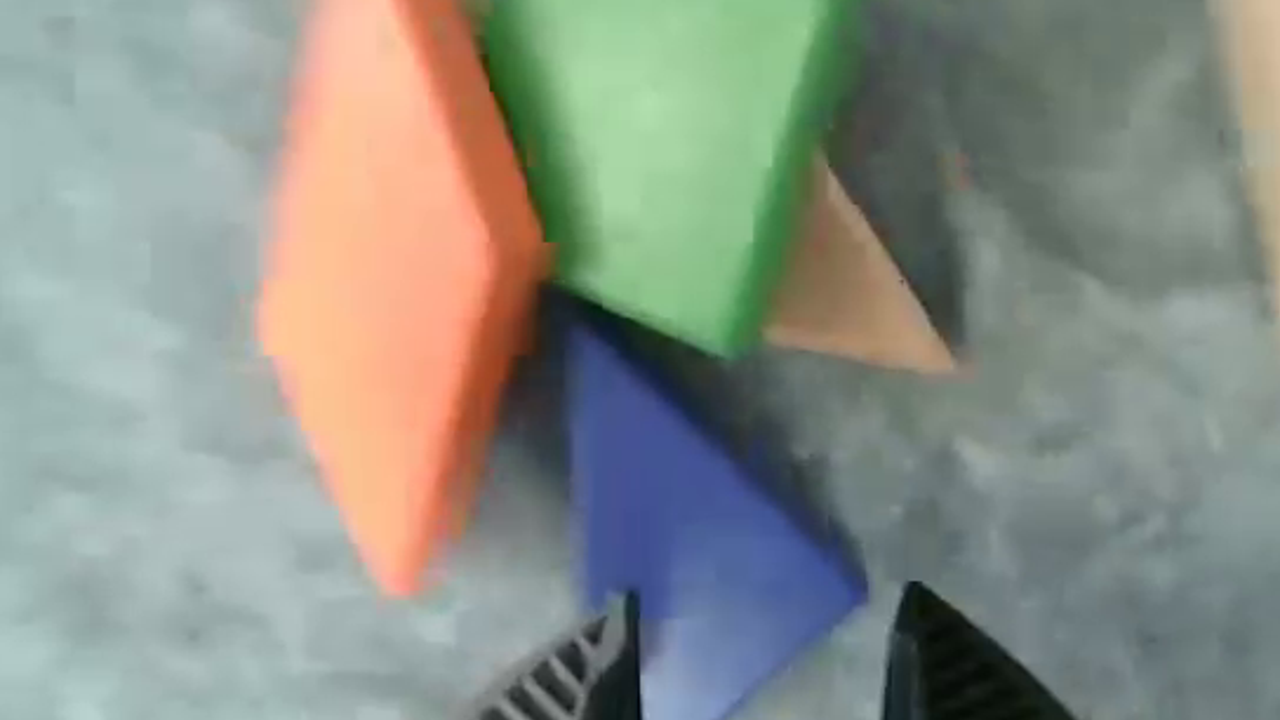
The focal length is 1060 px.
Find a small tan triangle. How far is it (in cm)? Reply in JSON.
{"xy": [843, 304], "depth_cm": 11.1}
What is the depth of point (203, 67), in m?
0.110
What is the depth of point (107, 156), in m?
0.113
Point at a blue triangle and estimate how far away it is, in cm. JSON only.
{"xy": [740, 587], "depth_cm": 12.2}
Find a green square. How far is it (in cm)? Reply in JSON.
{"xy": [667, 76], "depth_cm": 9.5}
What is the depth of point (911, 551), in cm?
13.1
